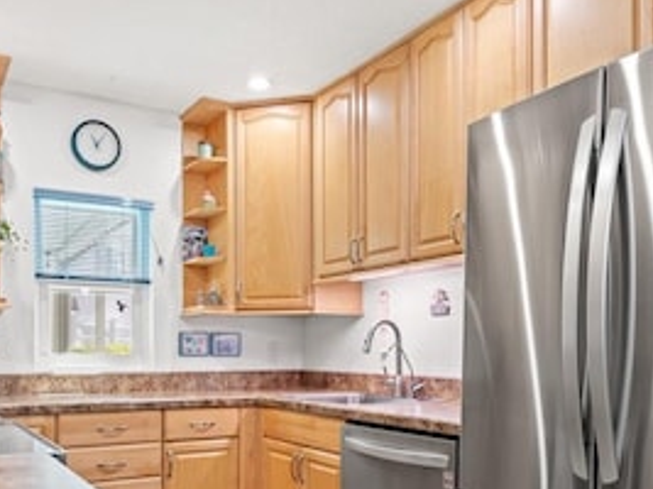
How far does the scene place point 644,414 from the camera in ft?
4.85

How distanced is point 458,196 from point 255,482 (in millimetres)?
1611

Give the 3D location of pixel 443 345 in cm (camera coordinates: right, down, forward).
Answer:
(52, 47, 311)

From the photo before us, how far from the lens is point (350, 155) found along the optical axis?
3.32 metres

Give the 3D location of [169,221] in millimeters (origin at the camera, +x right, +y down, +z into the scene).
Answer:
(-860, -111, 3798)

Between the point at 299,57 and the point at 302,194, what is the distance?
0.69m

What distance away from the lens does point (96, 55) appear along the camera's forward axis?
10.3 ft

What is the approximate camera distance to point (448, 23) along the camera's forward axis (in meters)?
2.81

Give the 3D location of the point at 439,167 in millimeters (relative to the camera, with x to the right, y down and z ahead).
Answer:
(425, -278, 2781)

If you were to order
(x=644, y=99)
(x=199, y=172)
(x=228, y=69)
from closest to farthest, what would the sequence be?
1. (x=644, y=99)
2. (x=228, y=69)
3. (x=199, y=172)

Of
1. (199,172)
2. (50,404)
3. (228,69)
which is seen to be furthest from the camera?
(199,172)

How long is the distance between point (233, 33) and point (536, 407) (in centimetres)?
197

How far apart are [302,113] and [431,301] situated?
1.21 m

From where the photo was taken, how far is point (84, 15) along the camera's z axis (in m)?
2.79

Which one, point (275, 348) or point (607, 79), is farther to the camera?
point (275, 348)

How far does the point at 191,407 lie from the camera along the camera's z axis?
10.0ft

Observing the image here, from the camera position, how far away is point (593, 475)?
155cm

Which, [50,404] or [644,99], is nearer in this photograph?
[644,99]

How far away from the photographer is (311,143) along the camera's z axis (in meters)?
3.64

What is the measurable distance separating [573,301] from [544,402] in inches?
10.5

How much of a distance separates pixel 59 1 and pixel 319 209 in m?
1.46

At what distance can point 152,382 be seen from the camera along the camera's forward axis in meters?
3.58
